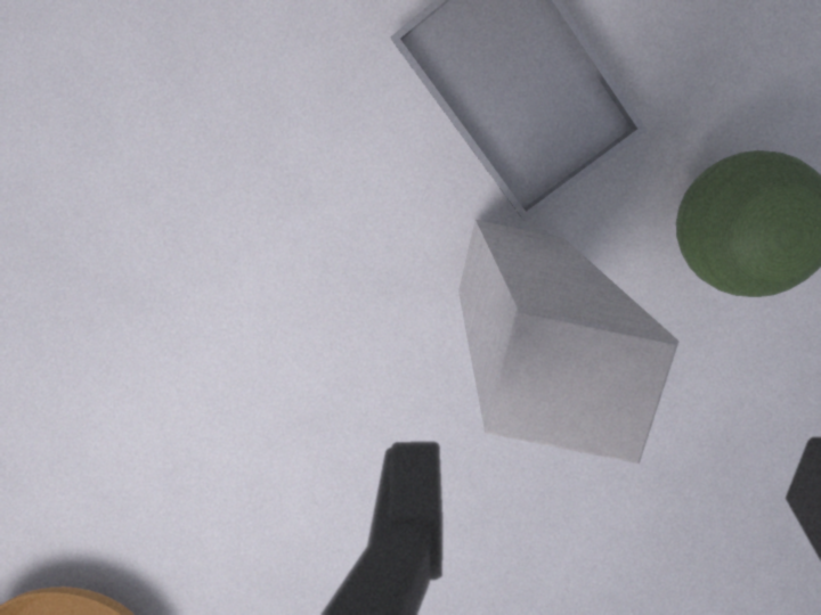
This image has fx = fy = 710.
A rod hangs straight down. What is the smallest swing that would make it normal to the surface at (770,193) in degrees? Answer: Around 36°
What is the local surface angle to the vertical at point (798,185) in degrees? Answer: Around 52°
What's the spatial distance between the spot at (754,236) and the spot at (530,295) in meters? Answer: Around 0.099 m
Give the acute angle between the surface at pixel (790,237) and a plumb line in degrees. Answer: Around 88°
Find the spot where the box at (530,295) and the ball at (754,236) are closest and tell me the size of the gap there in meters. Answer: Around 0.034 m
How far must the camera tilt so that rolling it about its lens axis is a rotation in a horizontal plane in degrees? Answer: Around 15°
